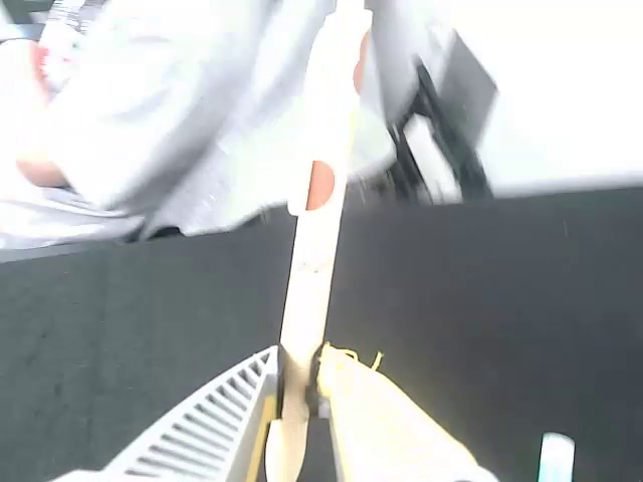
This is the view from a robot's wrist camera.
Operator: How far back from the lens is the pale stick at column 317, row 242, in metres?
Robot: about 0.134 m
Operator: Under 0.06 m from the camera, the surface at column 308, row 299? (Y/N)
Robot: N
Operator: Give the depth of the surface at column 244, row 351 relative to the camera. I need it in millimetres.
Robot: about 368 mm
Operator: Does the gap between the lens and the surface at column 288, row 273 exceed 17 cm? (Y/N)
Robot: Y
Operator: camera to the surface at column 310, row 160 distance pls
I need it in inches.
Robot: about 5.3 in
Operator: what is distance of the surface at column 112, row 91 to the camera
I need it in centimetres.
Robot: about 48.0 cm
